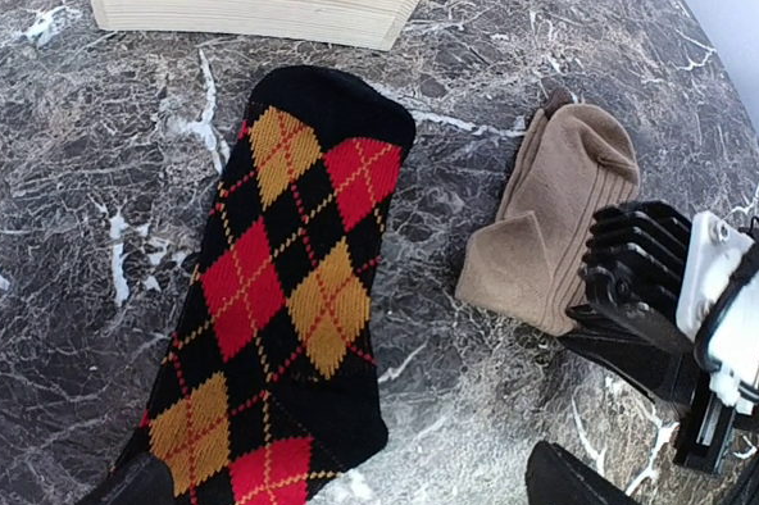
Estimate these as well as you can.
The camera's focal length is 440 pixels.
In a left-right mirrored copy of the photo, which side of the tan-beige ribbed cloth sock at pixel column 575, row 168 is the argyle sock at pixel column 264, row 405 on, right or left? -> Right
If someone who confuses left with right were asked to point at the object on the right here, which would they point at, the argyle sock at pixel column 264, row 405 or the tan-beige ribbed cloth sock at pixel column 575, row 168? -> The argyle sock
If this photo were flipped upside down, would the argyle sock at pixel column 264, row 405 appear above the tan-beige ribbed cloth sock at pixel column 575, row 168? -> Yes
